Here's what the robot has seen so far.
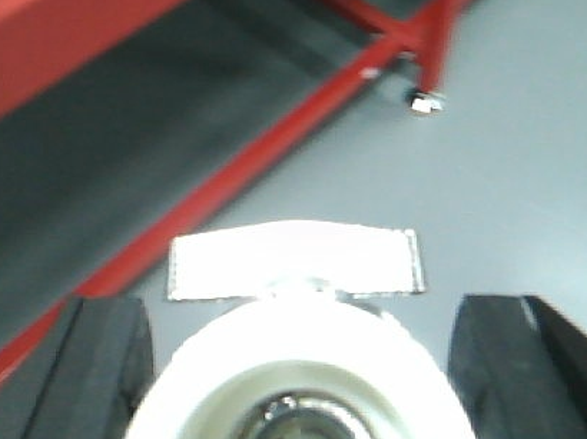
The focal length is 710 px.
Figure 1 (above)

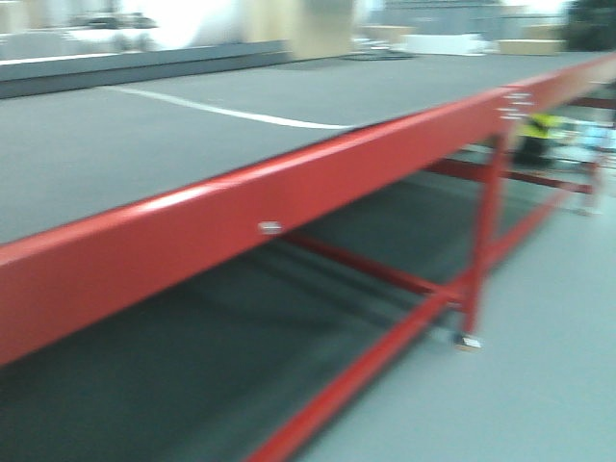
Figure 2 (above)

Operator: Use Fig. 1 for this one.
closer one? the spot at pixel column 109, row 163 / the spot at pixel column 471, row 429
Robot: The spot at pixel column 471, row 429.
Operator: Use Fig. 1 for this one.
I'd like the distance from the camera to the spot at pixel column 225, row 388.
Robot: About 0.3 feet.
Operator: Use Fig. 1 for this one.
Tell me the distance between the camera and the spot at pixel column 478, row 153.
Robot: About 4.7 feet.
